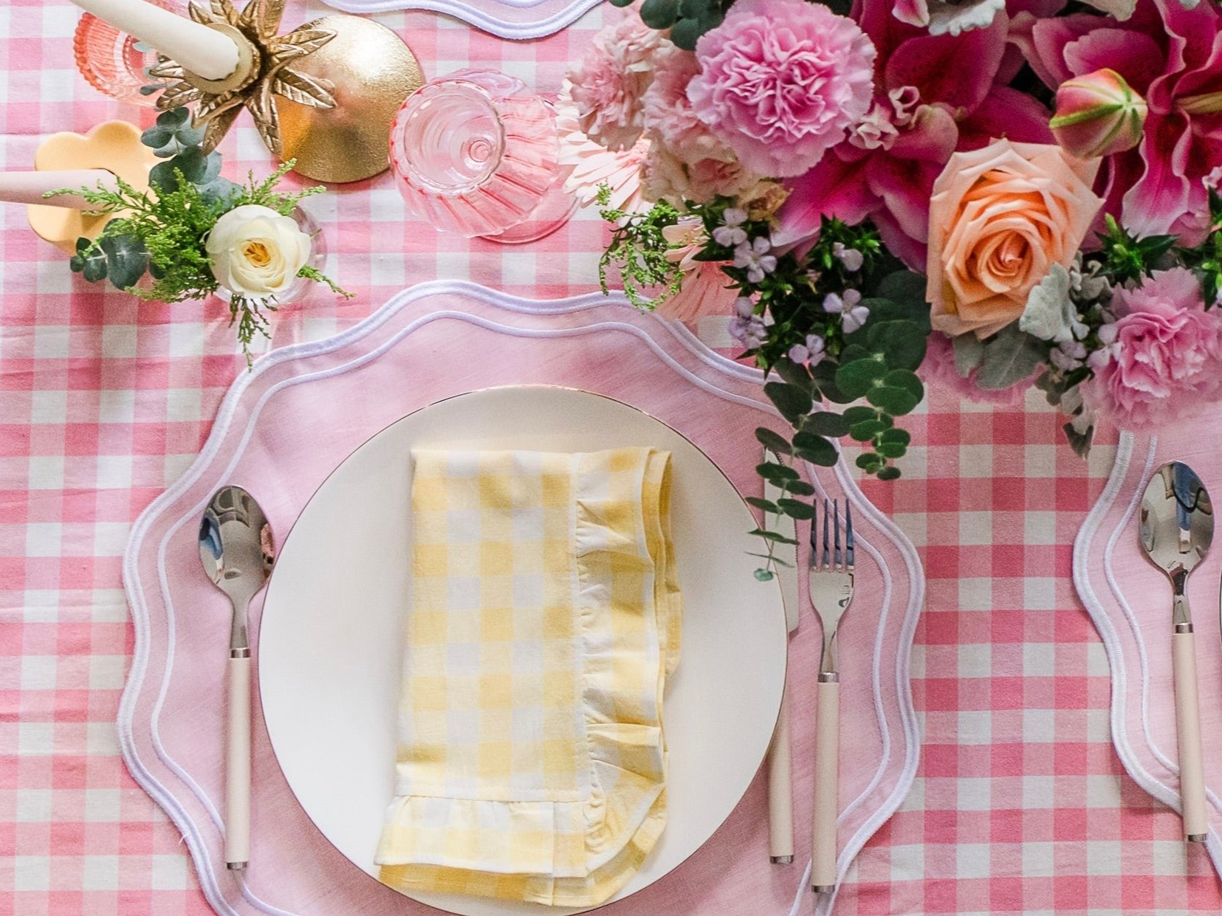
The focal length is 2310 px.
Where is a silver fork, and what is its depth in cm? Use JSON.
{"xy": [825, 707], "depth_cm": 120.0}
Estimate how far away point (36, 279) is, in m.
1.235
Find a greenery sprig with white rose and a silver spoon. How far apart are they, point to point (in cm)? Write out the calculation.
Greenery sprig with white rose: pixel (201, 232), depth ≈ 114.5 cm
Silver spoon: pixel (242, 584), depth ≈ 120.0 cm
Gap across the image ≈ 18.4 cm
Depth gap = 120.0 − 114.5 = 5.5 cm
Total distance = √(gap across the image² + depth gap²) = √(18.4² + 5.5²) = 19.2 cm
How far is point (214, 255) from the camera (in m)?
1.129
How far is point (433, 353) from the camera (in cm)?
122.1
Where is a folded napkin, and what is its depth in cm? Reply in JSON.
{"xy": [534, 674], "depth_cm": 118.1}
